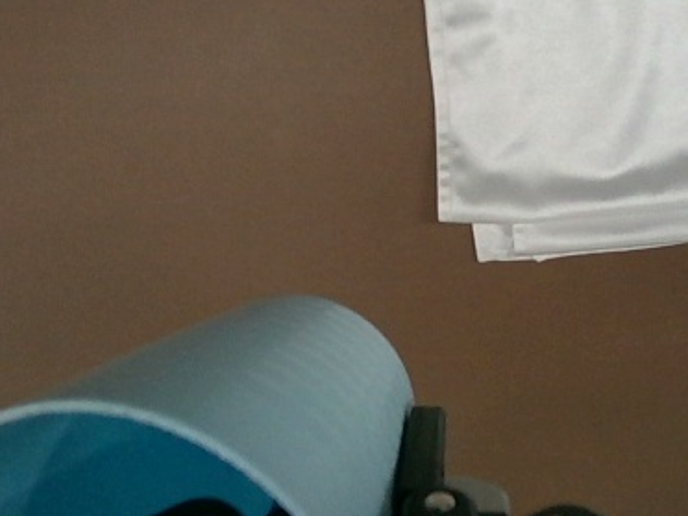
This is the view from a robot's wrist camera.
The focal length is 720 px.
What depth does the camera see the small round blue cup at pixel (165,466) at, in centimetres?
17.6 centimetres
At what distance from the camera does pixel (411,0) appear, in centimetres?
52.7 centimetres
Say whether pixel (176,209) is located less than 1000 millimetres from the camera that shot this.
Yes
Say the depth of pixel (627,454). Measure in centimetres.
57.2 centimetres
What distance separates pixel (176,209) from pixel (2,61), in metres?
0.191 metres
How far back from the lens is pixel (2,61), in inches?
24.8 inches
